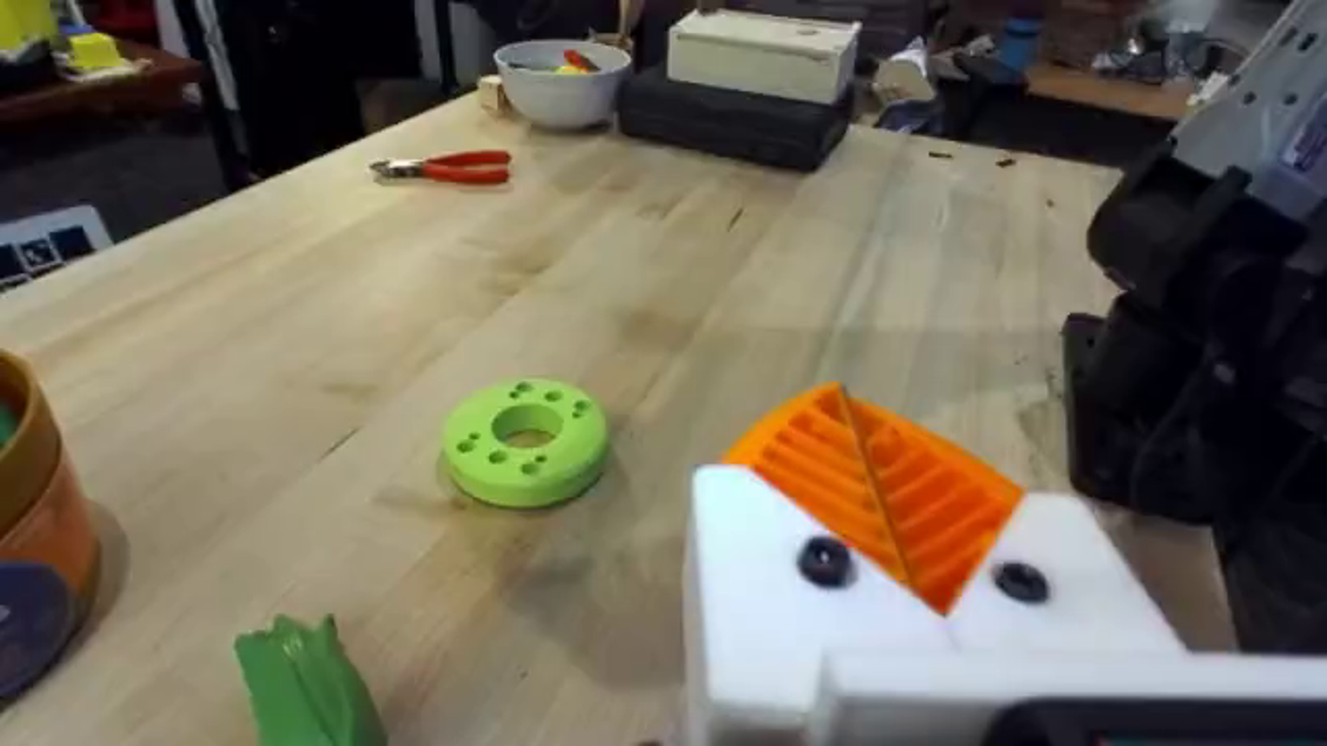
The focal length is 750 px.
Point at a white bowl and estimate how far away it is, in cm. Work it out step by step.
Location: (565, 102)
Opposite edges: (504, 83), (618, 83)
Size in the image = 618 - 504 = 114 px
Physical size ≈ 12.4 cm
Distance from the camera = focal length · physical size / size in the image = 750 · 12.4 / 114 = 81.6 cm
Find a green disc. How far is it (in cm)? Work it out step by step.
Location: (527, 427)
Opposite edges: (442, 443), (606, 443)
Size in the image = 606 - 442 = 164 px
Physical size ≈ 8.5 cm
Distance from the camera = focal length · physical size / size in the image = 750 · 8.5 / 164 = 38.9 cm
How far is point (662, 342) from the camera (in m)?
0.52
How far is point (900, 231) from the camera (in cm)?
68.4
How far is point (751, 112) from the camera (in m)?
0.77
